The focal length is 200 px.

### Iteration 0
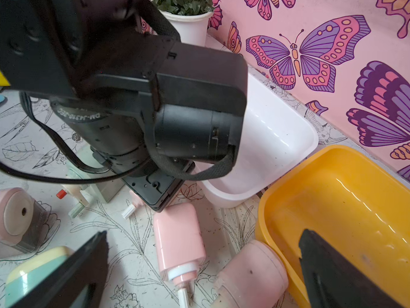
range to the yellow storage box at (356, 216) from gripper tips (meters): 0.375

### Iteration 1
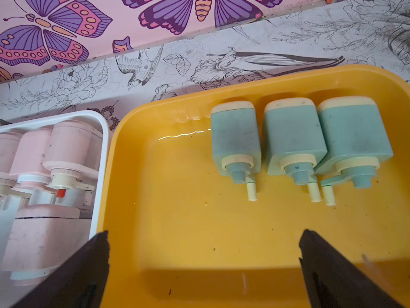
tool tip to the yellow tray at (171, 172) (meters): 0.218
